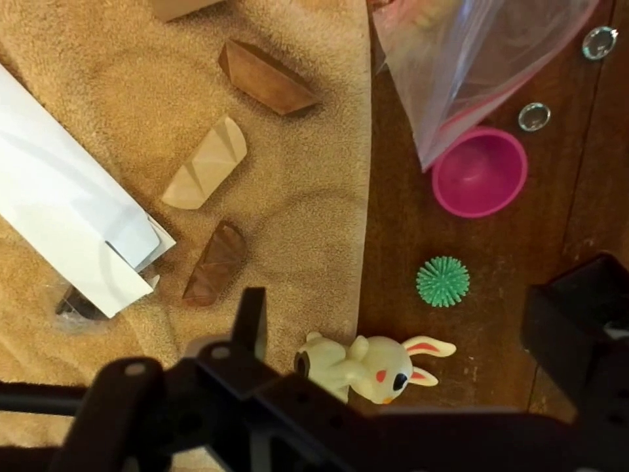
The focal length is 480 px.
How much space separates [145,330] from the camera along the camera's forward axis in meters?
0.362

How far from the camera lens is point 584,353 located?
0.127 metres

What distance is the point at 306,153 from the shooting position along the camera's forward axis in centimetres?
32.6

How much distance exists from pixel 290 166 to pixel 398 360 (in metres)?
0.182

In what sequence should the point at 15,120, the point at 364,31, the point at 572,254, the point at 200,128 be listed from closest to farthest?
the point at 15,120 < the point at 364,31 < the point at 200,128 < the point at 572,254

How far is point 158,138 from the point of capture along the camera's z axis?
0.314 metres

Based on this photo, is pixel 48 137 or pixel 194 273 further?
pixel 194 273

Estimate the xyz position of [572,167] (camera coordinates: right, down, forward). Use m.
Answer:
(0.182, -0.048, 0.343)

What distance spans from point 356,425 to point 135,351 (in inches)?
13.96

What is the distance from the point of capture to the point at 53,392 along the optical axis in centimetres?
41.4

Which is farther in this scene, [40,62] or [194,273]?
[194,273]

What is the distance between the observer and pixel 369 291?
0.396 m

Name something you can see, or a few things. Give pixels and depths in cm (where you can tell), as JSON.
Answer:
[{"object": "white box", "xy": [16, 164], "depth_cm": 25.8}, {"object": "green spiky ball", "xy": [441, 282], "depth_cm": 35.6}, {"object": "clear plastic bag", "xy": [474, 73]}, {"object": "purple bowl", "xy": [478, 172], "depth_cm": 33.7}]

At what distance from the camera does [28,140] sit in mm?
262

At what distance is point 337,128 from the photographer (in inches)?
12.43

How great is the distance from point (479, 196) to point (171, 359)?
10.55 inches

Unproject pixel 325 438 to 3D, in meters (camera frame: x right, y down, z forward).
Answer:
(0.002, 0.034, 0.081)

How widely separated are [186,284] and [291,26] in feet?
0.664
